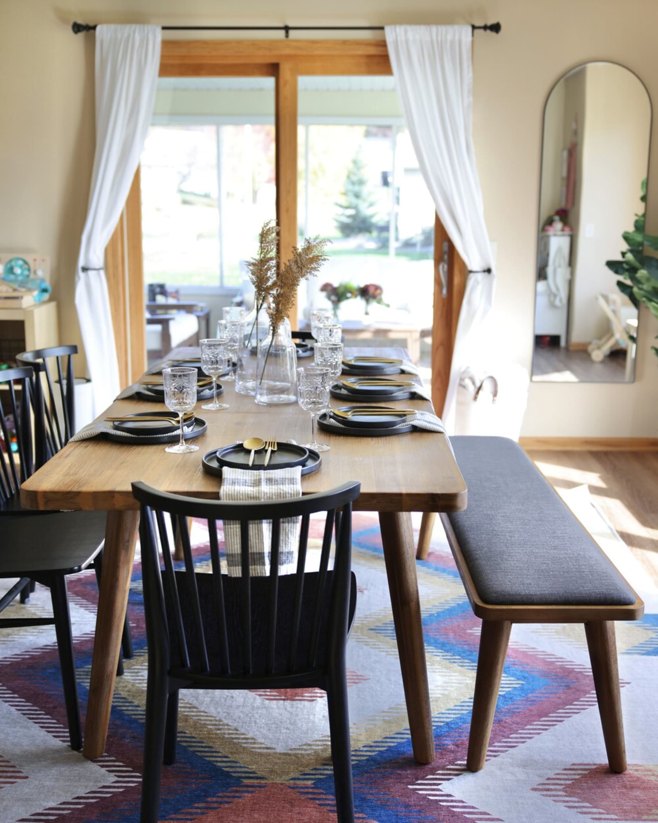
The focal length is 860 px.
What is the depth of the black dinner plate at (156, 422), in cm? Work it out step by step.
Opposite edges: (108, 419), (195, 416)
Actual size ≈ 22.8 cm
Size in the image = sqrt((195 - 108)^2 + (419 - 416)^2) = 87 px
Depth = focal length * actual size / size in the image = 860 * 22.8 / 87 = 225.4 cm
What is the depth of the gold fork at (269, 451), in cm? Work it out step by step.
Opposite edges: (268, 441), (266, 467)
Actual size ≈ 6.2 cm
Size in the image = sqrt((268 - 266)^2 + (467 - 441)^2) = 26 px
Depth = focal length * actual size / size in the image = 860 * 6.2 / 26 = 205.1 cm
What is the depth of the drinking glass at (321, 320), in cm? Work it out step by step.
Opposite edges: (317, 309), (317, 340)
Actual size ≈ 12.3 cm
Size in the image = 340 - 309 = 31 px
Depth = focal length * actual size / size in the image = 860 * 12.3 / 31 = 341.2 cm
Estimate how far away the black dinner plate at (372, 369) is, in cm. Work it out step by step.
Opposite edges: (342, 368), (402, 372)
Actual size ≈ 21.7 cm
Size in the image = sqrt((402 - 342)^2 + (372 - 368)^2) = 60 px
Depth = focal length * actual size / size in the image = 860 * 21.7 / 60 = 311.0 cm
